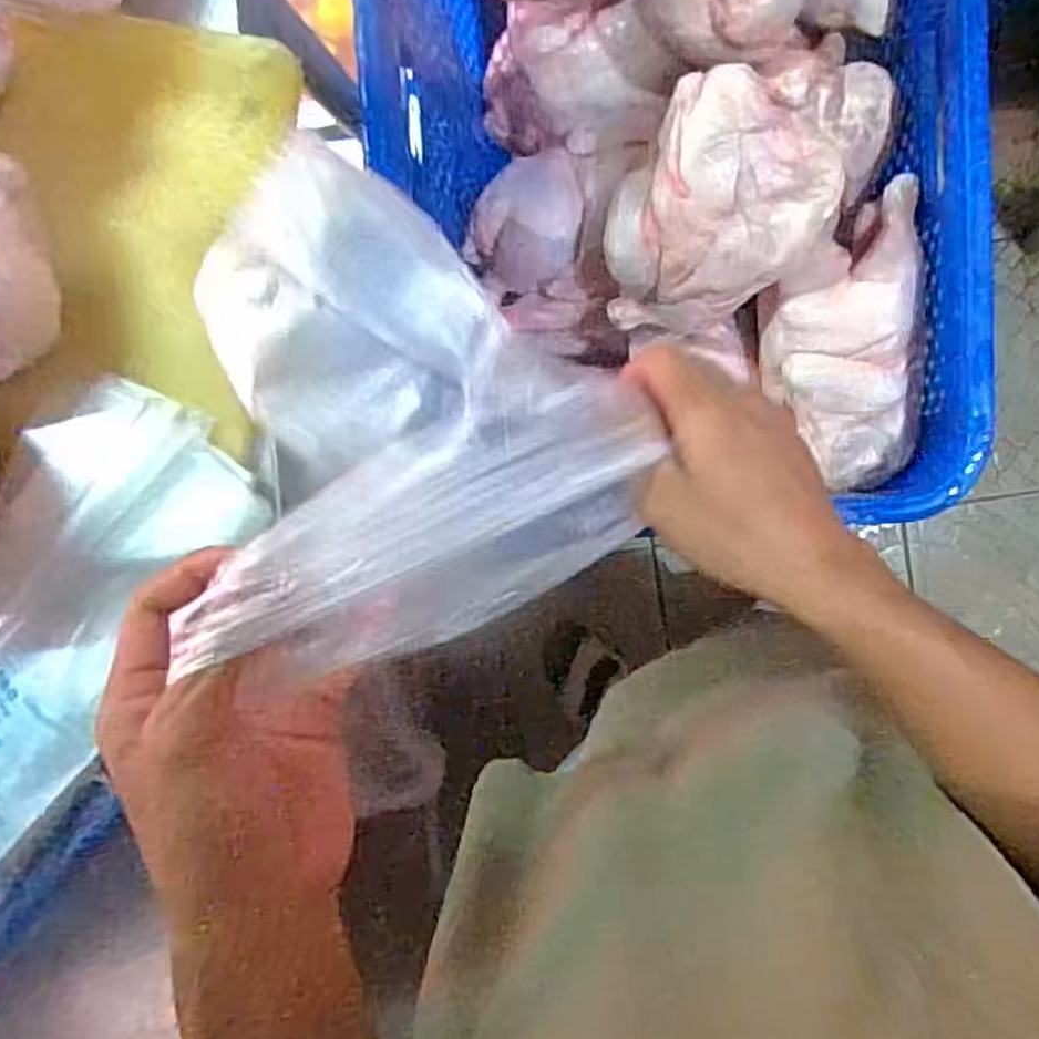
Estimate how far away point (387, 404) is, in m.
0.34
